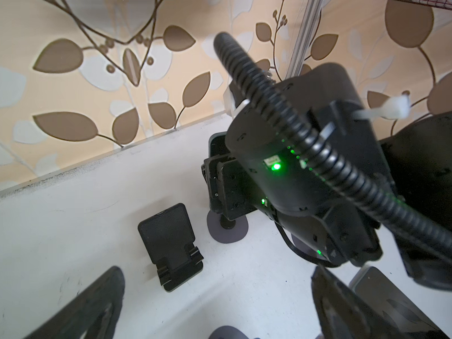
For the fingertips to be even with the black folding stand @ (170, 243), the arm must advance 5.6 in.
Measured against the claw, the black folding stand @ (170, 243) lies left.
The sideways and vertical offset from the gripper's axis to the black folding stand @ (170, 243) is 2.7 in to the left and 5.0 in down.
